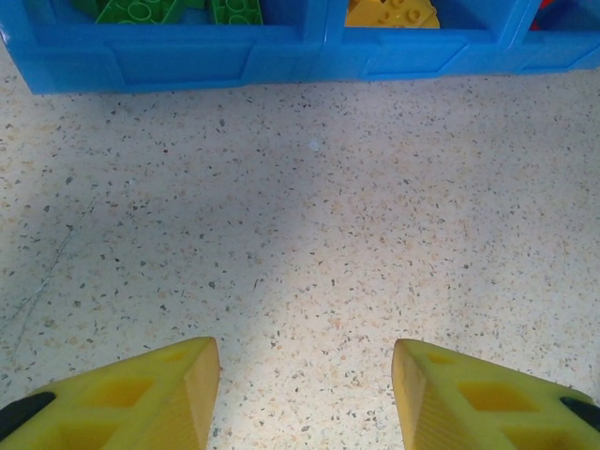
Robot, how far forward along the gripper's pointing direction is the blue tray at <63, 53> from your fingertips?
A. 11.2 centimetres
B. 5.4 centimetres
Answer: A.
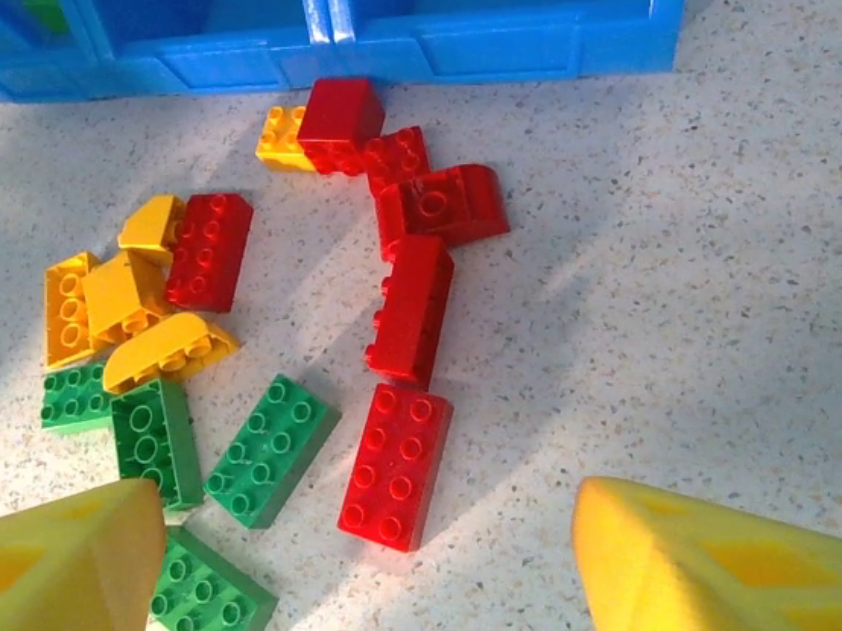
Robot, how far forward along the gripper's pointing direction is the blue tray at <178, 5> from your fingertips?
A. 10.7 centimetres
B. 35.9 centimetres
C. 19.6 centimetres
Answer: B.
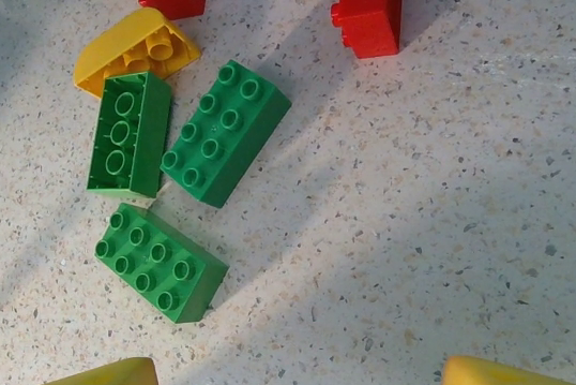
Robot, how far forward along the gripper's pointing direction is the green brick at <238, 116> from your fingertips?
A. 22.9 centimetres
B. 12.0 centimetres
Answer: B.
